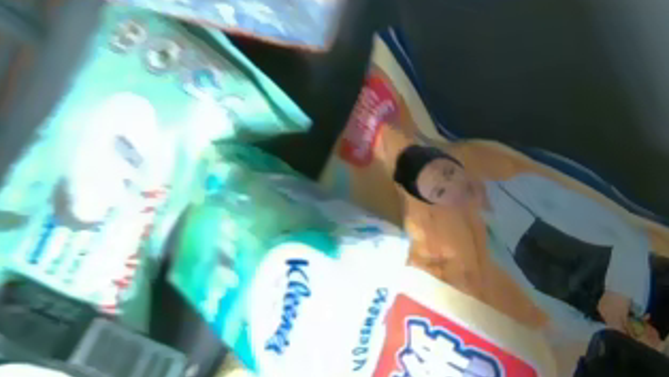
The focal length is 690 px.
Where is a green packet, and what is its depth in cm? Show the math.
Position in the image: (167, 94)
Opposite edges: (56, 289), (225, 38)
Apparent size = sqrt((225 - 56)^2 + (289 - 38)^2) = 303 px
Actual size: about 9.4 cm
Depth = focal length * actual size / apparent size = 690 * 9.4 / 303 = 21.4 cm
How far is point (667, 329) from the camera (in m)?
0.18
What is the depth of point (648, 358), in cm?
8.1
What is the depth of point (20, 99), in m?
0.24
